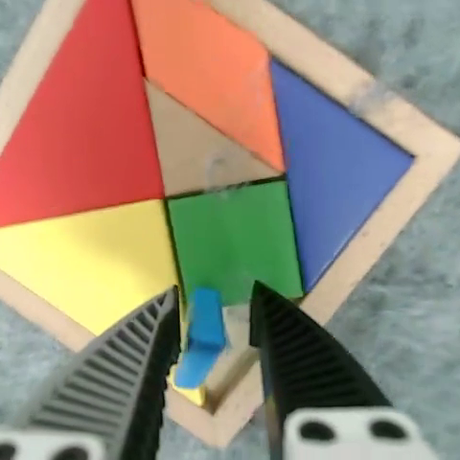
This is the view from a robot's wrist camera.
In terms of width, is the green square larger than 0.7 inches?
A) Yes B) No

A)

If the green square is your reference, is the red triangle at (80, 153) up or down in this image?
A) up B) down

A)

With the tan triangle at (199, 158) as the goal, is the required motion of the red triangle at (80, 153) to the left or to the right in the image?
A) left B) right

B)

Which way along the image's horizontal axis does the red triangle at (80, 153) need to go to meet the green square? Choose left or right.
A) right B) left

A)

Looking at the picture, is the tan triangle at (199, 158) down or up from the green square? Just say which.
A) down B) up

B)

